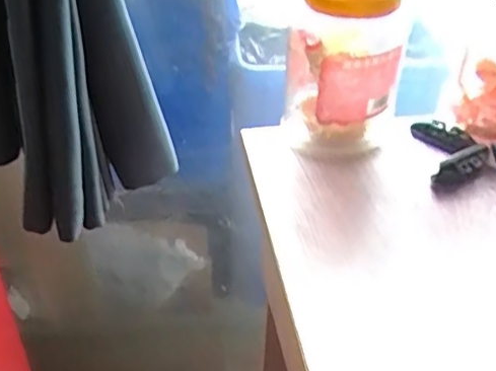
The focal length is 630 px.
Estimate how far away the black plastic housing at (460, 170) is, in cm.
58.1
